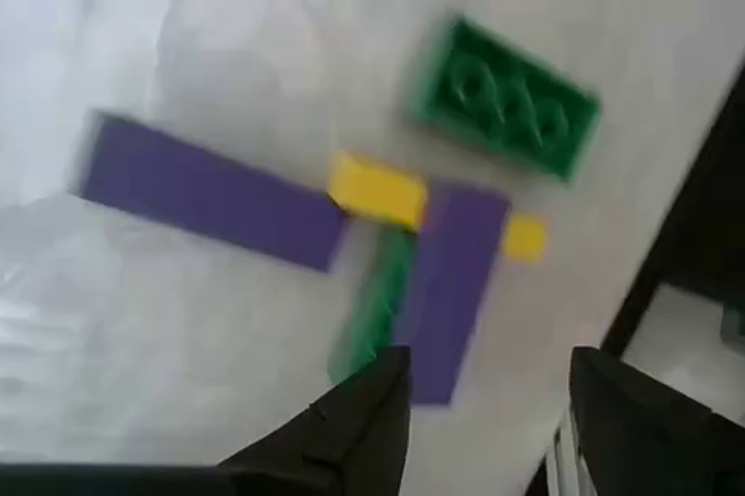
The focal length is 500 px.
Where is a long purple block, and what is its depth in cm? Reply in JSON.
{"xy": [209, 194], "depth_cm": 14.5}
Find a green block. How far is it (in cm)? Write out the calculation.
Pixel: (507, 101)
Edges: (486, 151), (531, 61)
Apparent span = √((531 - 486)² + (151 - 61)²) = 101 px
Real span ≈ 3.2 cm
Distance from the camera = focal length · real span / apparent span = 500 · 3.2 / 101 = 15.8 cm
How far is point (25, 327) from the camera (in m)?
0.16
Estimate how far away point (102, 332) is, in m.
0.17
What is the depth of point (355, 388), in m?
0.08
